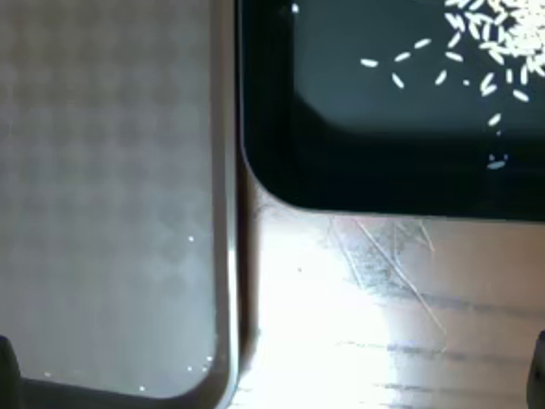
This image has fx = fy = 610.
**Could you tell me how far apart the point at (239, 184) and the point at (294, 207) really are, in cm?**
Best guess: 5.4 centimeters.

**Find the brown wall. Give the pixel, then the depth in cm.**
I'd need a view that shows the brown wall, and this one doesn't.

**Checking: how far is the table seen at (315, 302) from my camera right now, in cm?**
The camera is 26.8 centimeters from the table seen at (315, 302).

